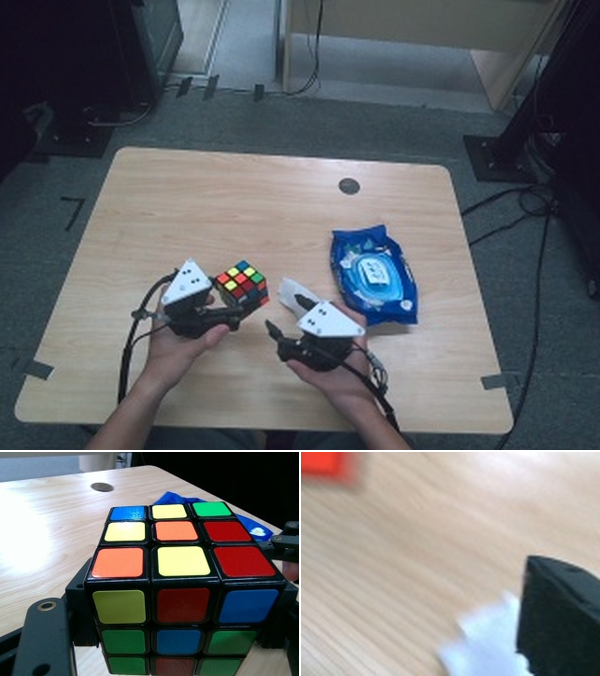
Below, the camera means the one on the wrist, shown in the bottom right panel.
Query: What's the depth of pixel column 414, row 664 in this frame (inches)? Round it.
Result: 8 inches.
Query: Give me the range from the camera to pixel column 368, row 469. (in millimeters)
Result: 296 millimeters.
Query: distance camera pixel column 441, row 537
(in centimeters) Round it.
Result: 26 centimeters.
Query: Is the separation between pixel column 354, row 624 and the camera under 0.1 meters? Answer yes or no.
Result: No.
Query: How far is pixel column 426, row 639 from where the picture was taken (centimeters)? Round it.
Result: 20 centimeters.
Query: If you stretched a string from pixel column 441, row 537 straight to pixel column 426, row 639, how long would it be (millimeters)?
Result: 73 millimeters.
